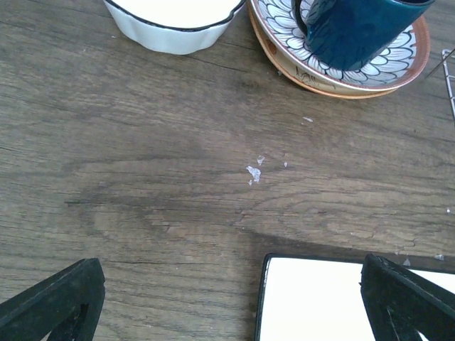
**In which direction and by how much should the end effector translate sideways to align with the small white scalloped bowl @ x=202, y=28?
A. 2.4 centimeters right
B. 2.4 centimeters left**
B

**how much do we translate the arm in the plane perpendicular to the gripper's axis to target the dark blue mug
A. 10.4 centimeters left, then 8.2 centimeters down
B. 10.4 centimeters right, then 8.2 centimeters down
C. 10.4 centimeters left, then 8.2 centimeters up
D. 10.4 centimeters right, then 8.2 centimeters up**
D

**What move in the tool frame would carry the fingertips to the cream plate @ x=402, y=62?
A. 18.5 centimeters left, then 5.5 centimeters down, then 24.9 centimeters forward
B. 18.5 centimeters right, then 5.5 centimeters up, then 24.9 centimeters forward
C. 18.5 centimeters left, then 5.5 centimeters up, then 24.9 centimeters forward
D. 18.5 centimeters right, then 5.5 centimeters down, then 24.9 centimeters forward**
B

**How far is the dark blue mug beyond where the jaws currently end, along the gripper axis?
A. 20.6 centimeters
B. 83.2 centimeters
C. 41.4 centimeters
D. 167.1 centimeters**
A

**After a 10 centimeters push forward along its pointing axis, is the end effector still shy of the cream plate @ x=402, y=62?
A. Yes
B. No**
A

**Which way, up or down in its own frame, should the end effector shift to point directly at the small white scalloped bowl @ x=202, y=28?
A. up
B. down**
A

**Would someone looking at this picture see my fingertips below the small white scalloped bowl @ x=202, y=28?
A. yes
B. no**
A

